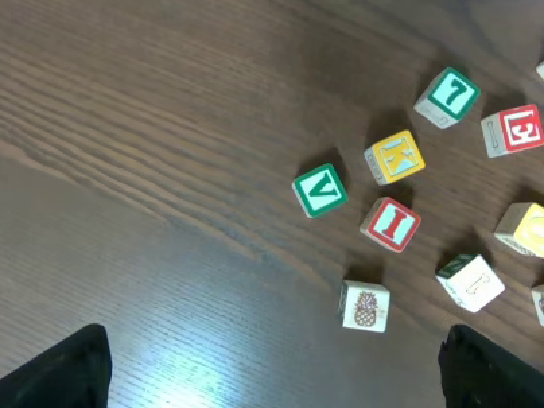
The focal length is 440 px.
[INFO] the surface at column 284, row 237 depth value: 34.2 cm
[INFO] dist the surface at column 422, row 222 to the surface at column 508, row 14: 18.3 cm
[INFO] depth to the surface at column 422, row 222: 34.2 cm
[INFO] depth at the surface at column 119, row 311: 34.1 cm
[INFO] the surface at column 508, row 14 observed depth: 34.6 cm
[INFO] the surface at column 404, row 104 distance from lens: 34.4 cm
